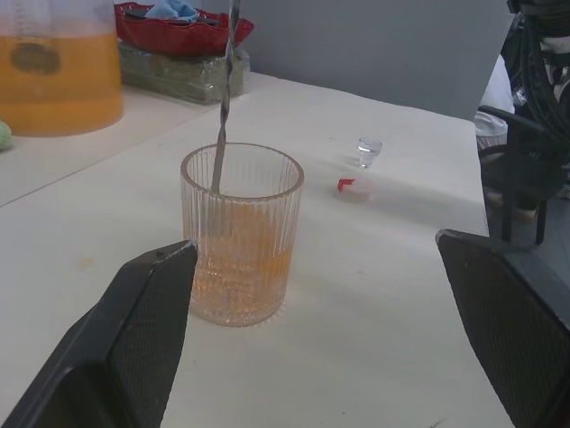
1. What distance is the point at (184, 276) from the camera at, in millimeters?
It's roughly 89 millimeters from the lens.
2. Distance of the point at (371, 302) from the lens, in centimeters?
The camera is 25.2 centimeters from the point at (371, 302).
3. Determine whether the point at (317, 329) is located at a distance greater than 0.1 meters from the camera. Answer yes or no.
yes
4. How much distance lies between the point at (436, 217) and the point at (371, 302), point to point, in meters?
Around 0.156 meters, point to point.
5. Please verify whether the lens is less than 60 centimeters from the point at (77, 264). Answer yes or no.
yes
